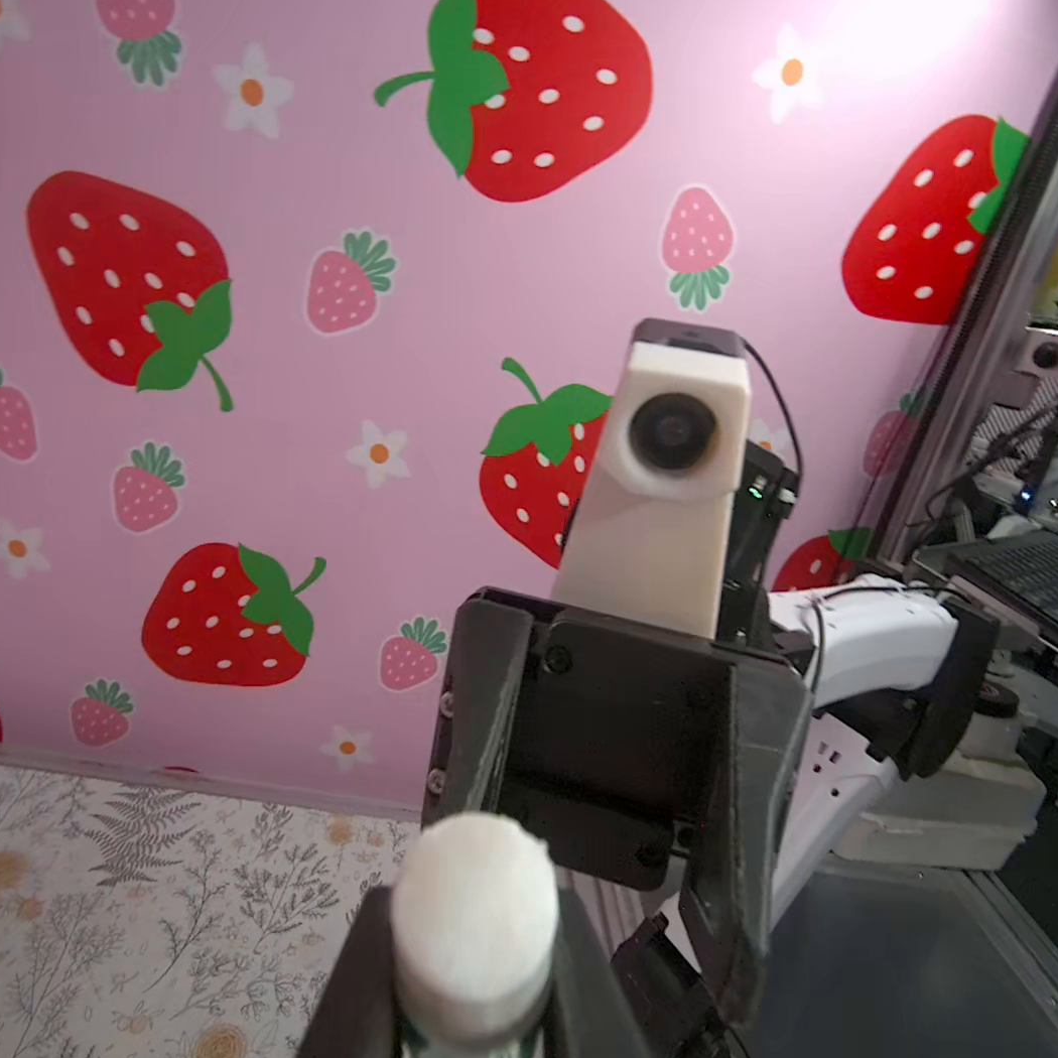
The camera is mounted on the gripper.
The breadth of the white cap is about 1.7cm.
